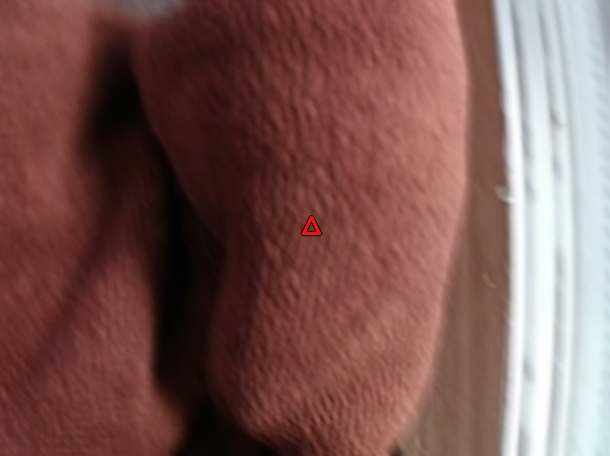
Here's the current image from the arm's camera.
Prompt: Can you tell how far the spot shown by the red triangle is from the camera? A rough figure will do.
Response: 7 centimetres

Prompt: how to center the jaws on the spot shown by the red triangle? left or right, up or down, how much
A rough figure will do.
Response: 0 centimetres to the left, 5 centimetres up

